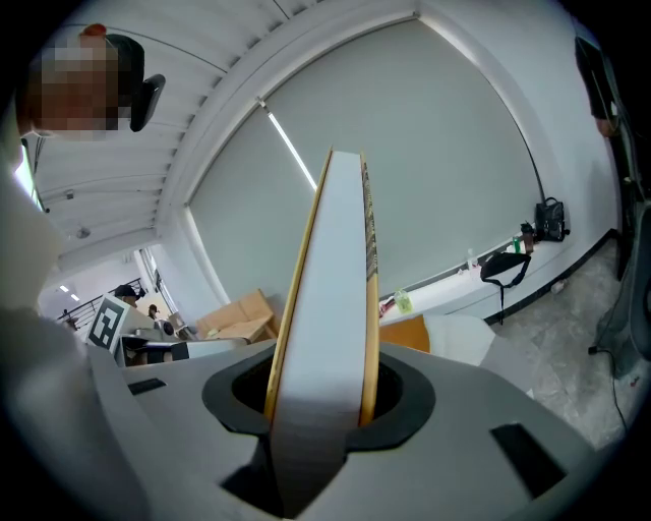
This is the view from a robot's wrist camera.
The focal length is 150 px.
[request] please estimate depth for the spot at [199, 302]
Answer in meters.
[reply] 1.940 meters
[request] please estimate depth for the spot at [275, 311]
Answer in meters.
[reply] 1.668 meters
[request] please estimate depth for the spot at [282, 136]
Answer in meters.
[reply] 1.076 meters
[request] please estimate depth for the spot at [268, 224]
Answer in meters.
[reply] 1.367 meters
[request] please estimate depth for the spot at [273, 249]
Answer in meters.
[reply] 1.434 meters
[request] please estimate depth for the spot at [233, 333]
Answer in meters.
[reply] 1.341 meters
